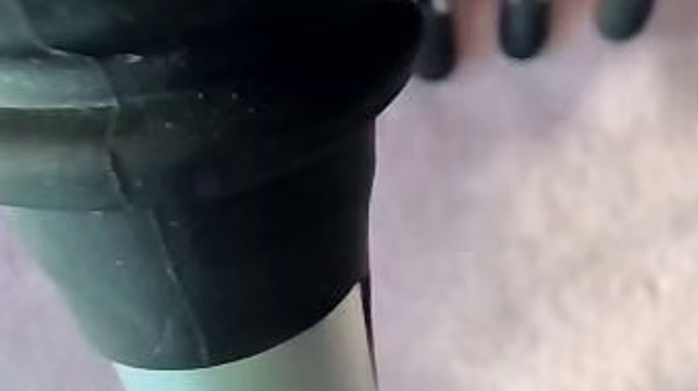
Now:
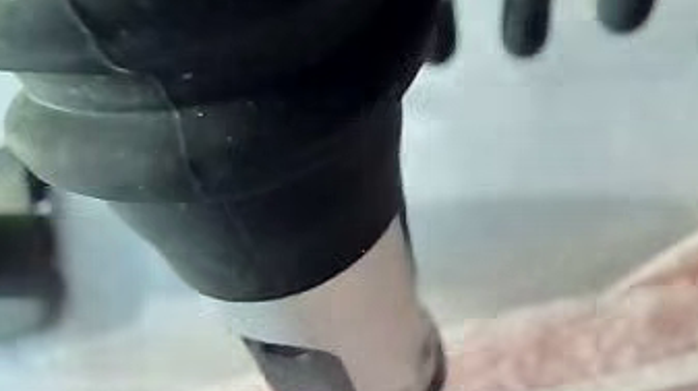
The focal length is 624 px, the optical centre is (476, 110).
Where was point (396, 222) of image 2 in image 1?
on the gripper
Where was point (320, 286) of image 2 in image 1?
on the gripper
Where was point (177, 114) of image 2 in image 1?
on the gripper
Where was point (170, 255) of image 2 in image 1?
on the gripper
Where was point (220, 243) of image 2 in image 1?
on the gripper
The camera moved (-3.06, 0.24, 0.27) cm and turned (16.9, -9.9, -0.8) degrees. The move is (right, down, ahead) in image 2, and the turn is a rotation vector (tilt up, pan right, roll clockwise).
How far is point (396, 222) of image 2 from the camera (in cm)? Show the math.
Same point in image 1: it moves with the camera, so can't triangulate
Depth ≈ 8.6 cm
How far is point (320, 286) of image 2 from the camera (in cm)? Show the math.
Same point in image 1: it moves with the camera, so can't triangulate
Depth ≈ 7.8 cm
